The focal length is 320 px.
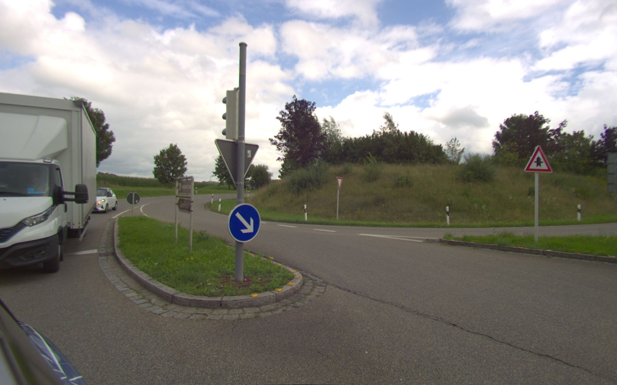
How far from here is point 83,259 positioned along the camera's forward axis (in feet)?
24.2

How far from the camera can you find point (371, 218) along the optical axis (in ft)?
69.2

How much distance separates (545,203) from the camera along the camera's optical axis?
78.6 feet

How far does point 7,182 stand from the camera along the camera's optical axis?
7018mm

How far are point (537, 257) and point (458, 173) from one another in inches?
839

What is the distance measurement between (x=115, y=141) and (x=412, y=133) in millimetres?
37823

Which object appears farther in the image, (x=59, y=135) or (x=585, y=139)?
(x=585, y=139)

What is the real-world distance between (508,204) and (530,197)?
3.14 metres

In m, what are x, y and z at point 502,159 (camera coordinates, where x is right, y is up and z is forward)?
(25.86, 4.05, 41.68)

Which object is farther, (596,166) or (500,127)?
(596,166)

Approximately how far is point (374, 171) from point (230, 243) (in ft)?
60.7

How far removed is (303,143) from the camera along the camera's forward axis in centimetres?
3458

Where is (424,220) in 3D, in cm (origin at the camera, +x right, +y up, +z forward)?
(791, -182, 2088)

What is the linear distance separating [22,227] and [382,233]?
11.5m

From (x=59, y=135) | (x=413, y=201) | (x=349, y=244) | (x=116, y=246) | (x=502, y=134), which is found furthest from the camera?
(x=502, y=134)

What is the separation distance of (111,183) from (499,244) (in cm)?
6387

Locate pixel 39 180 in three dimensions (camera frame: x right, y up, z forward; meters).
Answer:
(-5.93, 0.23, 7.19)

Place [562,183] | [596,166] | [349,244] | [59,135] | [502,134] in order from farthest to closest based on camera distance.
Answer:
[596,166] > [502,134] > [562,183] > [349,244] > [59,135]

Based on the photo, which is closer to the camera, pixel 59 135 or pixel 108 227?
pixel 59 135

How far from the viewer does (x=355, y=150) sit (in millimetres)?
39736

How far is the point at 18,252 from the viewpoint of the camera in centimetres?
552

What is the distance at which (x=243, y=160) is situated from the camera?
73957mm

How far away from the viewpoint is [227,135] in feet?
17.4
